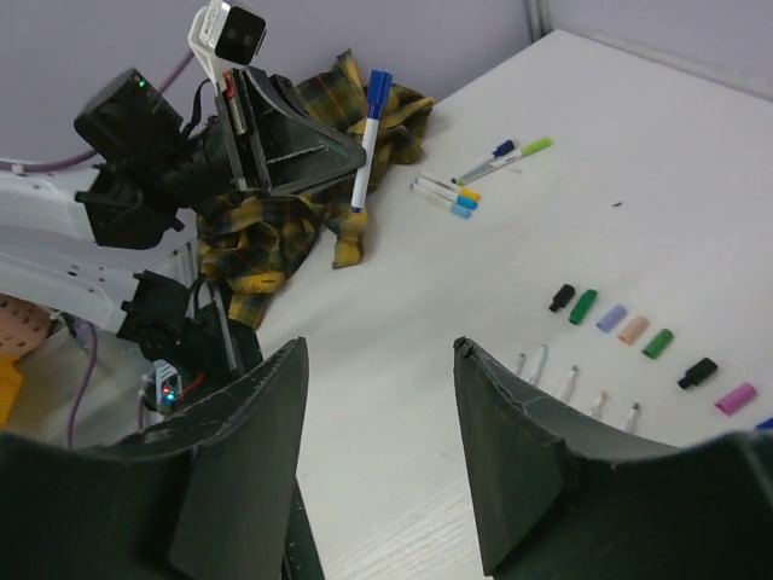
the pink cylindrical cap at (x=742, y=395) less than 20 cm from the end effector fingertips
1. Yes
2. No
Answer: 2
